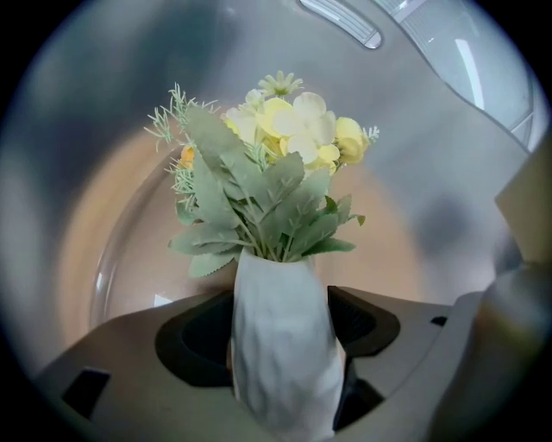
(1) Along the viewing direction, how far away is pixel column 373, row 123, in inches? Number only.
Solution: 18.4
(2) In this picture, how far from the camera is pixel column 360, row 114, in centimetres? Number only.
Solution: 45.4
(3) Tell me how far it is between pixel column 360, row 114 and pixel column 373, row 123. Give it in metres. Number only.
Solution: 0.091
